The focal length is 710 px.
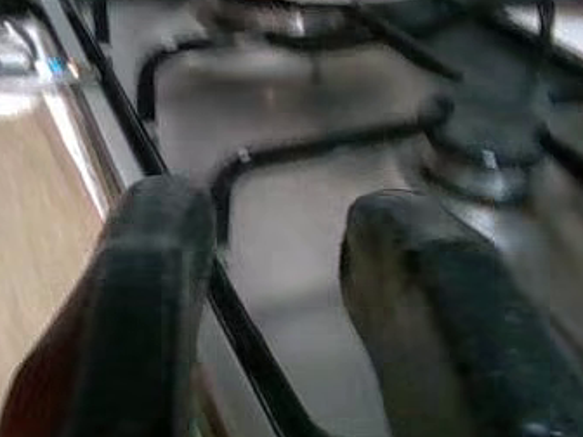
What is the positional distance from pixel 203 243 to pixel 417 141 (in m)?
0.222

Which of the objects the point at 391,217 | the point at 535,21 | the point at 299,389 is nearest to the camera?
the point at 391,217

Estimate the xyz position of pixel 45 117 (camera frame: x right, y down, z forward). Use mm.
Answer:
(-116, -48, 319)

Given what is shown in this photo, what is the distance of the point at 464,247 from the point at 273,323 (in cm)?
13.9

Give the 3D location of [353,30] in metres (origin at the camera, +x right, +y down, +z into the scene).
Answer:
(0.033, -0.103, 0.379)

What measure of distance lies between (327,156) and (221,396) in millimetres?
120

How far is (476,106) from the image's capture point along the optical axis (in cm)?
30.2

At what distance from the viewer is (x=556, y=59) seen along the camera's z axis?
42.0 centimetres

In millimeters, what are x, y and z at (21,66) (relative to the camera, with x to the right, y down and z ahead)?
(-142, -80, 352)

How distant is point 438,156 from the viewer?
0.910 feet

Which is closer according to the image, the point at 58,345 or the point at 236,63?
the point at 58,345

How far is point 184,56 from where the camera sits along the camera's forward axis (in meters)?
0.354

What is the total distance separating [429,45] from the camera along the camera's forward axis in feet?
1.365

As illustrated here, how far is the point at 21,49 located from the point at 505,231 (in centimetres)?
26.7

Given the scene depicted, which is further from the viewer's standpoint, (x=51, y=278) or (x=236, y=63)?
(x=236, y=63)

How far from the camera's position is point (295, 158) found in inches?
10.33

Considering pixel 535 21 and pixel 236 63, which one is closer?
pixel 236 63

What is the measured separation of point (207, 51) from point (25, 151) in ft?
0.381

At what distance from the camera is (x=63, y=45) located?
361mm

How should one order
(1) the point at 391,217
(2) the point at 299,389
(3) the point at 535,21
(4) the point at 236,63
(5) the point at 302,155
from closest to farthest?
(1) the point at 391,217 < (2) the point at 299,389 < (5) the point at 302,155 < (4) the point at 236,63 < (3) the point at 535,21

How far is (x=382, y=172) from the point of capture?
0.917ft

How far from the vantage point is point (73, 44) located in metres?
0.365

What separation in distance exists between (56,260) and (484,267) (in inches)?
7.68
